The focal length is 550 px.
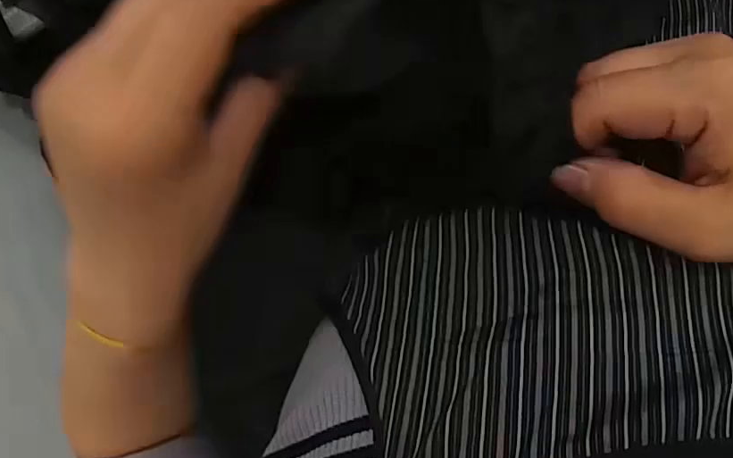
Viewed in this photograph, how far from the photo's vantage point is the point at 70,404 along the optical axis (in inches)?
11.28

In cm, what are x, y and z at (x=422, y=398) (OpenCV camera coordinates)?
(2.0, 6.5, 20.3)

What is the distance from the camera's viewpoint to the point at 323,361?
25.9 cm

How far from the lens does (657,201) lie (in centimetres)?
16.8

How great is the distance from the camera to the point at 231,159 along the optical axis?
0.19 meters

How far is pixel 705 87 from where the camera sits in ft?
0.49

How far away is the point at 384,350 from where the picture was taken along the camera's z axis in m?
0.23

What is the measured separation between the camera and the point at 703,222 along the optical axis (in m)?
0.16

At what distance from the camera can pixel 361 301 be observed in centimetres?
25.5

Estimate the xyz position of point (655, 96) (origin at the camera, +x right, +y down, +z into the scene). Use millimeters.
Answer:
(94, -42, 159)

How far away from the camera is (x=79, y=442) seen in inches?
11.79
